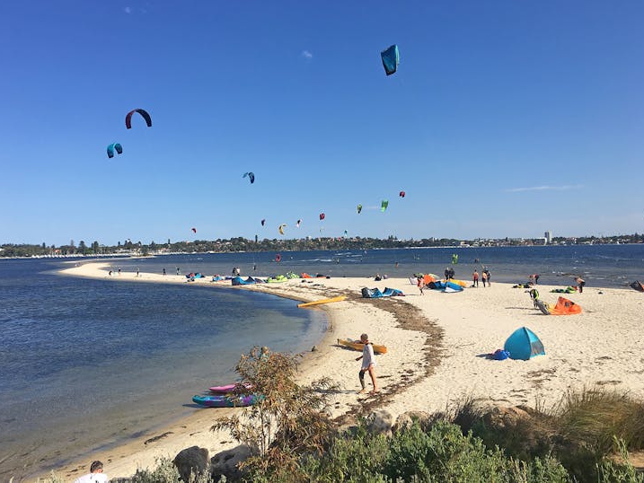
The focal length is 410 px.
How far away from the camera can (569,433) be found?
16.4ft

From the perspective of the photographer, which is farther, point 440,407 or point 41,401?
point 41,401

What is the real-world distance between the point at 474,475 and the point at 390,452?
96cm

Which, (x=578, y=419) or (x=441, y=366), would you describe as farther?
(x=441, y=366)

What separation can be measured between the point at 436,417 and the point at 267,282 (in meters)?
42.2

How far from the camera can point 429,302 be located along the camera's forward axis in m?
26.3

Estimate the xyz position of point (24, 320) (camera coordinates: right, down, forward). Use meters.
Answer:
(-20.43, 5.42, 28.27)

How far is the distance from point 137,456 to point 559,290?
28.5 metres

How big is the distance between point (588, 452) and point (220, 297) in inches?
1395

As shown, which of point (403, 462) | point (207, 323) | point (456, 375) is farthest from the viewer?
point (207, 323)

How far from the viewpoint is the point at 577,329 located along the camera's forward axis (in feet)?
53.4

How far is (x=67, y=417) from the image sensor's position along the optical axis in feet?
34.3

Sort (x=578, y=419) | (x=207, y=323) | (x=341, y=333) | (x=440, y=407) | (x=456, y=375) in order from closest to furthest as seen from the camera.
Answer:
1. (x=578, y=419)
2. (x=440, y=407)
3. (x=456, y=375)
4. (x=341, y=333)
5. (x=207, y=323)

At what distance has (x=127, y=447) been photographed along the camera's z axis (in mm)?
8474

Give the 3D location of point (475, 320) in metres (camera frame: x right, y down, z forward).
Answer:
(7.11, 3.70, 19.19)

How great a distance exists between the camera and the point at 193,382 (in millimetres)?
12576

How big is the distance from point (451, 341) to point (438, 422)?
39.2 ft

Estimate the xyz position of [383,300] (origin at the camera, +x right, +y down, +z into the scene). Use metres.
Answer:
(4.30, 4.17, 29.18)

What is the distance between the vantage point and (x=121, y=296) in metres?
41.6

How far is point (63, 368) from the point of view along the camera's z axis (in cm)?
1541

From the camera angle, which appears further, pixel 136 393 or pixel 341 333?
pixel 341 333

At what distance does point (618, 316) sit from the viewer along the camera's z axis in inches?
747

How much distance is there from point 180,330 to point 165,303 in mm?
13588
